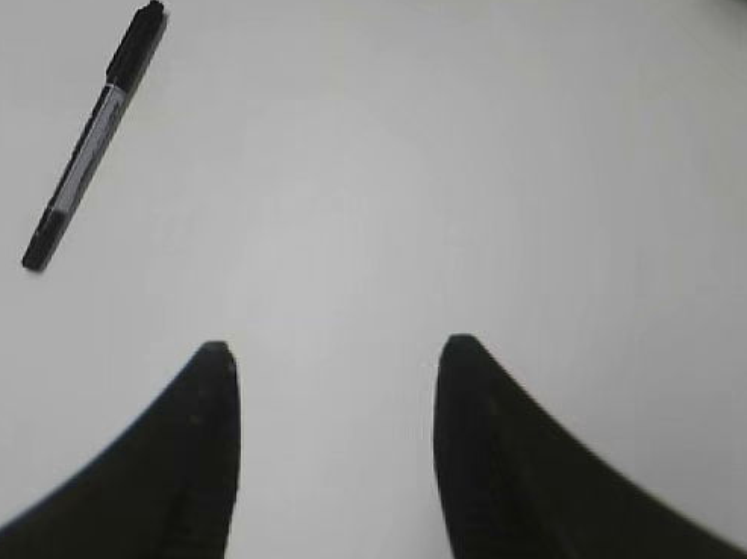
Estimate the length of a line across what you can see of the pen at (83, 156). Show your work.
Actual span: about 13.0 cm
Edge pixels: (30, 268), (157, 1)
Span in the image = sqrt((157 - 30)^2 + (268 - 1)^2) = 296 px
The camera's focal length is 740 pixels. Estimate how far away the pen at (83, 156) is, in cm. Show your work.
Distance from the camera = focal length * actual span / span in the image = 740 * 13.0 / 296 = 32.5 cm
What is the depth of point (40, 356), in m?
0.30
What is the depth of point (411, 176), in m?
0.31
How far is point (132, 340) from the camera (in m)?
0.30
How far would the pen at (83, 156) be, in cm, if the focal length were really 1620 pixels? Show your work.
Distance from the camera = focal length * actual span / span in the image = 1620 * 13.0 / 296 = 71.1 cm
